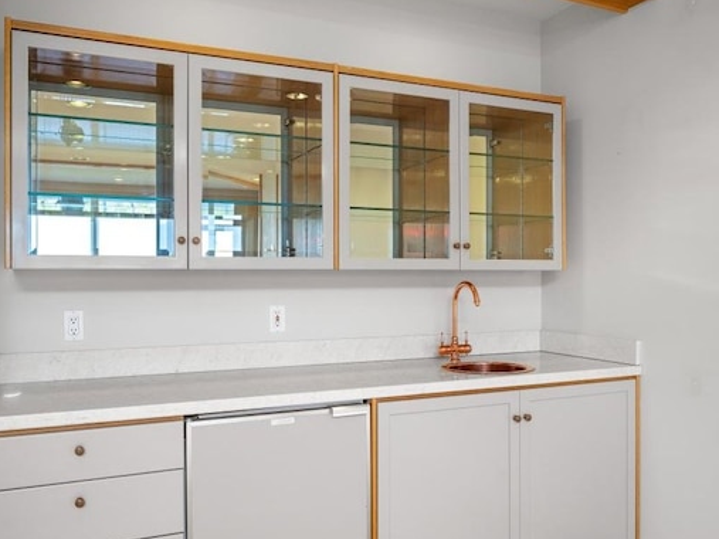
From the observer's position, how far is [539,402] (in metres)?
2.49

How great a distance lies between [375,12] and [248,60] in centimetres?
83

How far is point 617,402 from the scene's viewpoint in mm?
2649

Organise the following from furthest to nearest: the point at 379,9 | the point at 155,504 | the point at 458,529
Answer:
the point at 379,9
the point at 458,529
the point at 155,504

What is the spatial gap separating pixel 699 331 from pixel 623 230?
551 millimetres

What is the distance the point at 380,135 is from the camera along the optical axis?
2648 millimetres

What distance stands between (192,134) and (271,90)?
0.36 metres

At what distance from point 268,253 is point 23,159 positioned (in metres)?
0.85

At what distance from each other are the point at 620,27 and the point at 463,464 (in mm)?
1976

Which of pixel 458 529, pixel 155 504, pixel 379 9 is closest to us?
pixel 155 504

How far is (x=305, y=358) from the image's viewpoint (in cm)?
275

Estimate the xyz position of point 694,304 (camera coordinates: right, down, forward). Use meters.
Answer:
(1.29, 0.13, 2.48)

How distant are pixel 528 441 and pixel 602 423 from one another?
0.37 m

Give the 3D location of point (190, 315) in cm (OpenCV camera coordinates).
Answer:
(-67, 18, 260)

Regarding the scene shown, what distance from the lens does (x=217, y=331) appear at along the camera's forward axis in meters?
2.63

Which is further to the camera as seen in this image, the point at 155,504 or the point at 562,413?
the point at 562,413

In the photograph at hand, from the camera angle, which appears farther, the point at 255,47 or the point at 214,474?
the point at 255,47

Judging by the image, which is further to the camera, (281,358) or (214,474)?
(281,358)

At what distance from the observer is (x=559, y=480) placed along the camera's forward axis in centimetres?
252

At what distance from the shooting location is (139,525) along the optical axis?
192 centimetres

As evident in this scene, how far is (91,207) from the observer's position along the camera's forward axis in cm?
221

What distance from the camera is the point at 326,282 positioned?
2.83 metres

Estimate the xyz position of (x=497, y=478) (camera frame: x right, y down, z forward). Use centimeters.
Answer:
(51, 78, 241)
